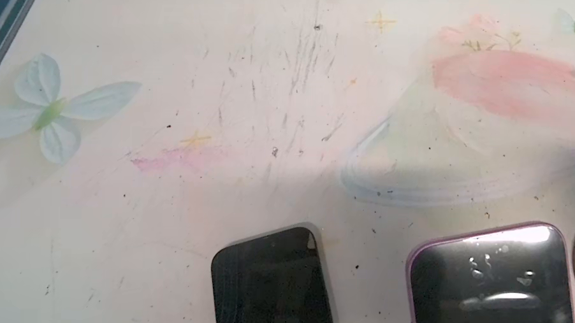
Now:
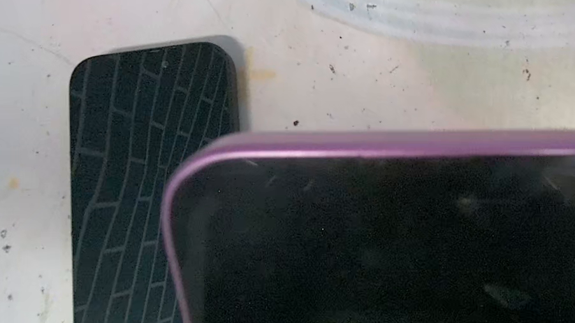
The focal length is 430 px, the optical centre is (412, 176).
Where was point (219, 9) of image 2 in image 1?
[298, 208]
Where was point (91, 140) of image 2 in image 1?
[225, 302]
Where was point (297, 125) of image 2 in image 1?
[357, 267]
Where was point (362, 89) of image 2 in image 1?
[394, 240]
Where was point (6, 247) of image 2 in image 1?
out of view
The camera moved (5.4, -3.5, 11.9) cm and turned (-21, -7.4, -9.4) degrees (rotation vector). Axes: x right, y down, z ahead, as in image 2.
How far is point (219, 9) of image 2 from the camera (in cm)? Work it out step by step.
In image 1: (298, 208)
Lens distortion: small, but non-square pixels can throw off triangulation
Depth: about 20.3 cm
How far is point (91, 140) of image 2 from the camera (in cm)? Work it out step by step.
In image 1: (225, 302)
Lens distortion: small, but non-square pixels can throw off triangulation
Depth: about 19.0 cm
